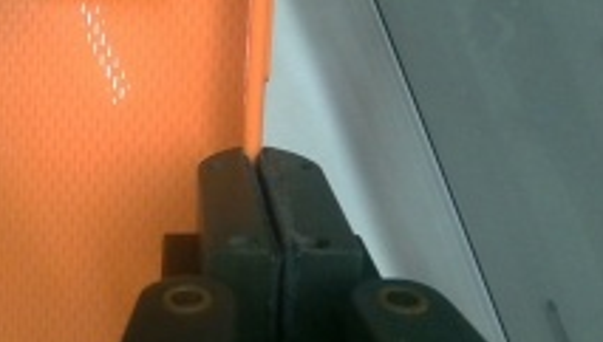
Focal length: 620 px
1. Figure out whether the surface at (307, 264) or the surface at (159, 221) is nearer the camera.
the surface at (307, 264)
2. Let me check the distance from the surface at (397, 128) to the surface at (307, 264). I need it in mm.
142 mm
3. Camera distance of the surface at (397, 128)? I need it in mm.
211 mm
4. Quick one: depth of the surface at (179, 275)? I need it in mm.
80 mm
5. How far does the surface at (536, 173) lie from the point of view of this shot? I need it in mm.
221 mm
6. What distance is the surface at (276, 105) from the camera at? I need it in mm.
200 mm
